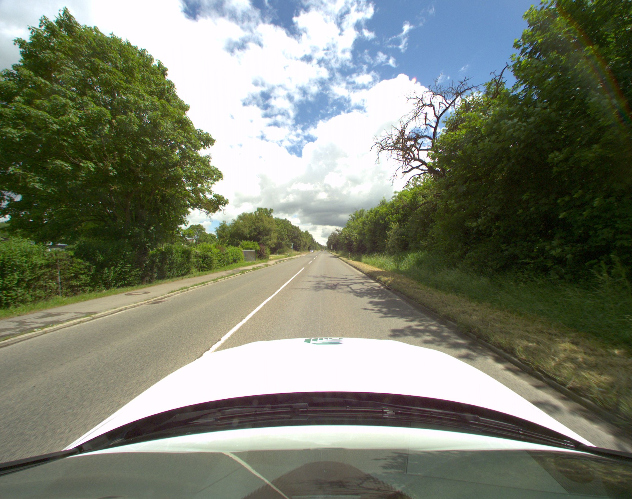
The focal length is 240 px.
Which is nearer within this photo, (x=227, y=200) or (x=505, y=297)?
(x=505, y=297)

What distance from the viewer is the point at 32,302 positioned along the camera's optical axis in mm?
8161

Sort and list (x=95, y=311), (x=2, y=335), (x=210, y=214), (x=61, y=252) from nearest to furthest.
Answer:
(x=2, y=335) → (x=95, y=311) → (x=61, y=252) → (x=210, y=214)

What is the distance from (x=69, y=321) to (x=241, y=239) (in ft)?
107

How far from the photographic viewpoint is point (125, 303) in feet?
25.4

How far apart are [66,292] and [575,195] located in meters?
17.0

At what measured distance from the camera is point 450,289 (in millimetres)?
8095

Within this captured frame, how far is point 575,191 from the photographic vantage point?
6690mm

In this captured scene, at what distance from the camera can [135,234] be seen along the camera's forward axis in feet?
39.1

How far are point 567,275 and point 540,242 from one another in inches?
43.5

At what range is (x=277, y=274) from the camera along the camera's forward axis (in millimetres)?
15255

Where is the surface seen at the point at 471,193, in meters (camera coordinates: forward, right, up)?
(8.53, 5.46, 1.93)

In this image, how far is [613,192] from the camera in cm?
536

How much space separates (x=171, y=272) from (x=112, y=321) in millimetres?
10515

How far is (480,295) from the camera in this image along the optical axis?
22.2 feet

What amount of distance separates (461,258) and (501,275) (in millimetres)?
1699

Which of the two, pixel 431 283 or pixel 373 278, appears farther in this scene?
pixel 373 278

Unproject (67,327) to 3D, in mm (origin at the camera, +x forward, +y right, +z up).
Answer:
(5439, -5811, -1805)

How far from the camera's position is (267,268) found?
21347 mm

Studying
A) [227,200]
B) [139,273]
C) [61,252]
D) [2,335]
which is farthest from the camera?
[227,200]

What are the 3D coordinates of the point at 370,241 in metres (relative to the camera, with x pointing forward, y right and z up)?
(32.89, 6.98, 0.88)

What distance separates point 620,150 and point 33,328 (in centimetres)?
1318
